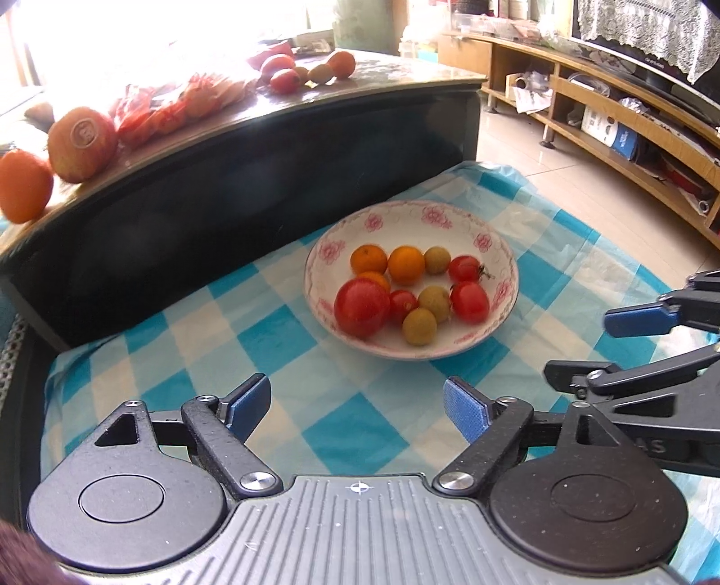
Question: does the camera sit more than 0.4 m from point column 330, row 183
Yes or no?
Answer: No

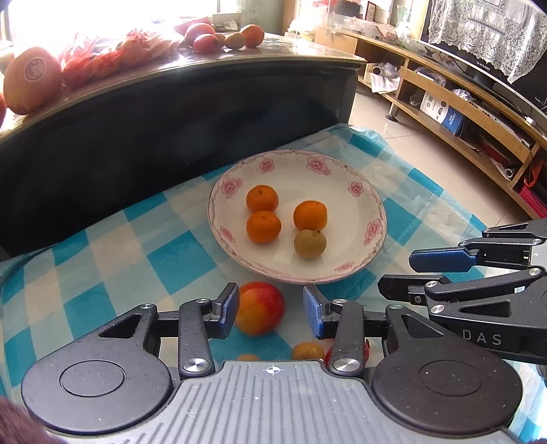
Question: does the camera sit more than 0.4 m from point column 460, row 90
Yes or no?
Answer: Yes

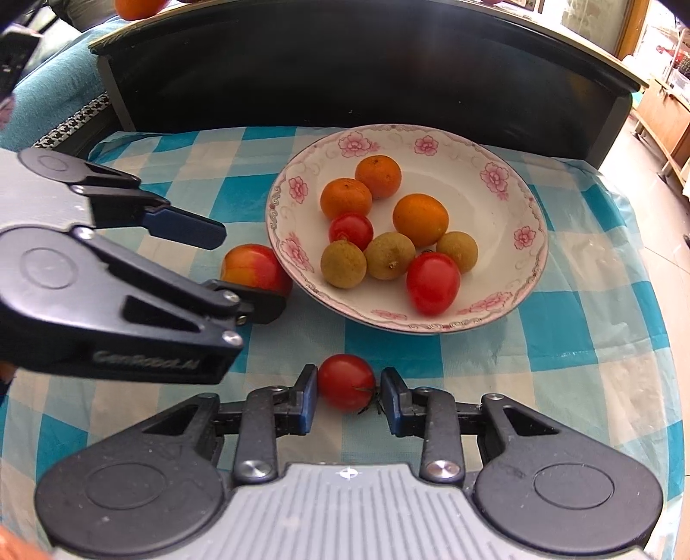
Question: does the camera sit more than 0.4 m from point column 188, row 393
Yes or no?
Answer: No

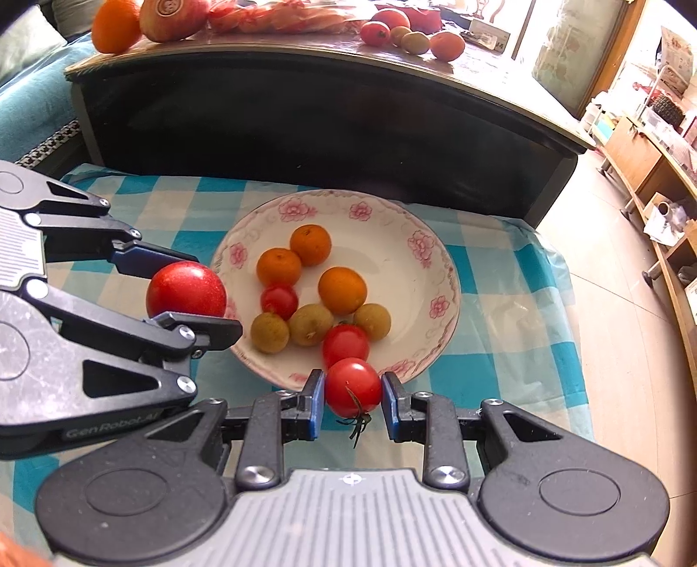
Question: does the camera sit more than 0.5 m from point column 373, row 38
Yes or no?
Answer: No

